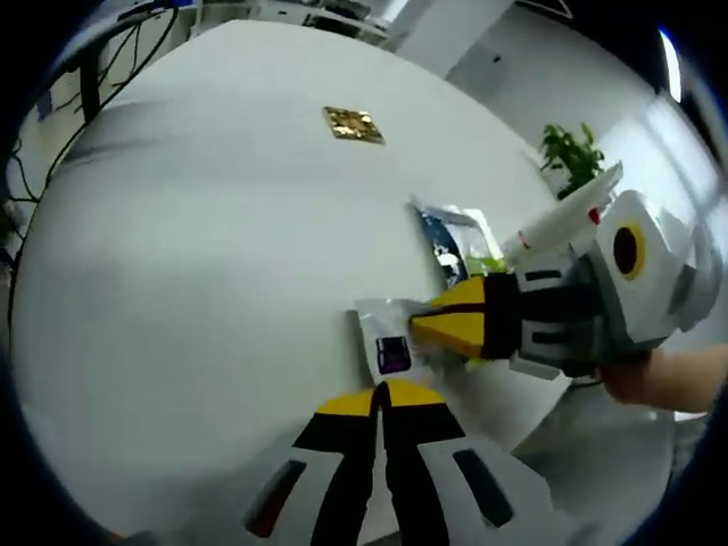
Question: The white tabletop at (206,262) and pixel (250,174): distance, in centimeters? Just the number.
Answer: 7.7

Question: Compute the norm of the vector from pixel (348,218) to pixel (336,296). In centimeters, please. Just the number.
Answer: 6.2

Question: For this image, determine the depth of pixel (250,174). In centimeters, please. Just the number.
Answer: 15.4

Question: Depth check: which is nearer the camera, pixel (239,216) or the white tabletop at (206,262)?
Answer: white tabletop at (206,262)

Question: From the camera's viewpoint, is pixel (477,232) closer in than pixel (237,208)? Return a boolean.
Answer: False

